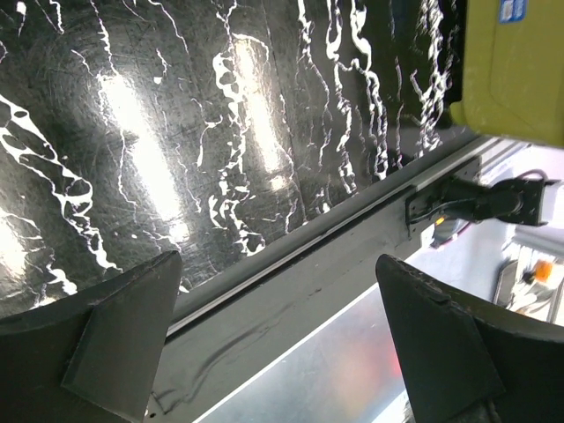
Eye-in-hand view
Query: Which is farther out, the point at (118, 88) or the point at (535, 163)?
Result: The point at (535, 163).
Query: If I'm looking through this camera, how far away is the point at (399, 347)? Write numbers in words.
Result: Twelve centimetres.
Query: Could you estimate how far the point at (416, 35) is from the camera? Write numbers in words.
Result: Forty-three centimetres.
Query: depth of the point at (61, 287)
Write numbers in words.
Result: Twenty-eight centimetres.
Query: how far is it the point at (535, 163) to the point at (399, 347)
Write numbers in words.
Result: Eighty-one centimetres.
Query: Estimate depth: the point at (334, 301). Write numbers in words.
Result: Forty-nine centimetres.
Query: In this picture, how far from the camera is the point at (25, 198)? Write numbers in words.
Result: Twenty-five centimetres.
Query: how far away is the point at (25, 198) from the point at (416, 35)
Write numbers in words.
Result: Forty-five centimetres.
